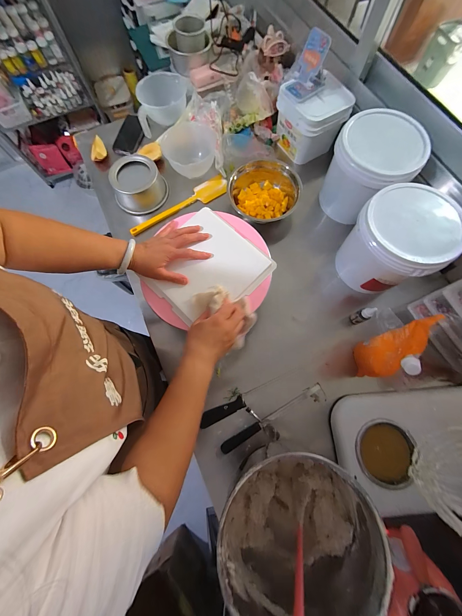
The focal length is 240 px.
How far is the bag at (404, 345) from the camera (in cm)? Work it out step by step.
Opposite edges: (353, 355), (443, 318)
Actual size parallel to the image plane ≈ 20.7 cm
Size in pixels = √((443 − 353)² + (355 − 318)²) = 97 px
Depth = focal length × actual size ÷ size in pixels = 240 × 20.7 ÷ 97 = 51.2 cm
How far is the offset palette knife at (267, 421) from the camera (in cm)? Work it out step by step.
Opposite edges: (224, 454), (324, 392)
Actual size parallel to the image plane ≈ 27.7 cm
Size in pixels = √((324 − 224)² + (454 − 392)²) = 118 px
Depth = focal length × actual size ÷ size in pixels = 240 × 27.7 ÷ 118 = 56.3 cm
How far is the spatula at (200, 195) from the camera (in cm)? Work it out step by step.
Opposite edges: (132, 235), (226, 181)
Actual size parallel to the image plane ≈ 32.8 cm
Size in pixels = √((226 − 132)² + (235 − 181)²) = 108 px
Depth = focal length × actual size ÷ size in pixels = 240 × 32.8 ÷ 108 = 72.9 cm
